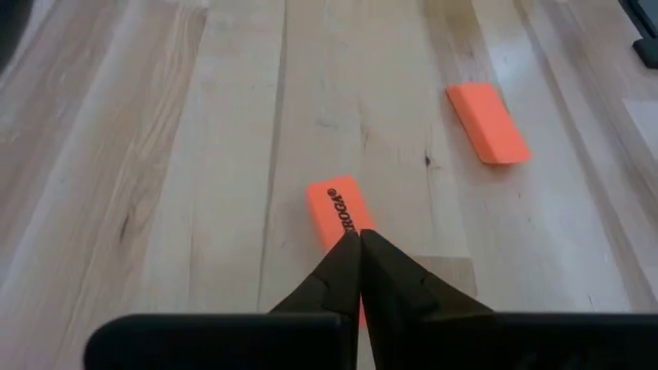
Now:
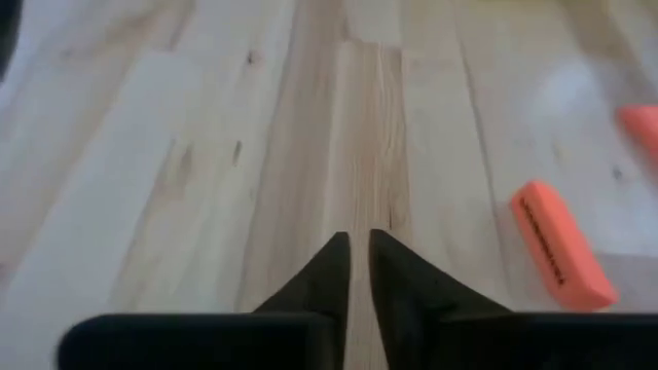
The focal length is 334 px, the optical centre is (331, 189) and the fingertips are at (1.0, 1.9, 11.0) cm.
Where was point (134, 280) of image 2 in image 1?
out of view
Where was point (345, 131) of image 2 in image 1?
[101, 110]
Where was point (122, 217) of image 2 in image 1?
out of view
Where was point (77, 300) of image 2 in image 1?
out of view
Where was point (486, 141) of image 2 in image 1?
[283, 125]
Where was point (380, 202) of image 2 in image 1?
[118, 203]
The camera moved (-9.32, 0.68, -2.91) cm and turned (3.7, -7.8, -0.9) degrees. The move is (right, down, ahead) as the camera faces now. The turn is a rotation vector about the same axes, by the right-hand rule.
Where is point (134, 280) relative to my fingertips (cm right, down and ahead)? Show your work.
Match in image 1: out of view, so can't triangulate
Estimated depth ≈ 14.7 cm
Right of the camera ≈ -8.8 cm
Down from the camera ≈ 4.1 cm
From the fingertips = (right, down, depth) - fingertips = (-8.8, 4.1, 14.7) - (1.0, 1.9, 11.0) = (-9.8, 2.2, 3.7) cm
Between the fingers? no
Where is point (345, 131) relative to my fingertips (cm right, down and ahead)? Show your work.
Match in image 1: (101, 110)
Lens distortion: small
With the camera's turn undone = (101, 110) rotated by (-3.7, 7.8, 0.9) degrees = (166, 135)
Disparity in x = 166 - 345 = -179 px
Pixels from centre = 166 - 331 = -165 px
Depth = (focal length * move right - pixels from centre * move ahead) / disparity = (334 * (-9.32) - (-165) * (-2.91)) / (-179) = (-3112.88 - 480.15) / (-179) = -3593.03 / (-179) = 20.1 cm
Right of the camera = (x - centre x) * depth / focal length = (345 - 331) * 20.1 / 334 = 0.8 cm
Down from the camera = (y - centre y) * depth / focal length = (131 - 189) * 20.1 / 334 = -3.5 cm
From the fingertips = (right, down, depth) - fingertips = (0.8, -3.5, 20.1) - (1.0, 1.9, 11.0) = (-0.2, -5.4, 9.1) cm
Between the fingers? no
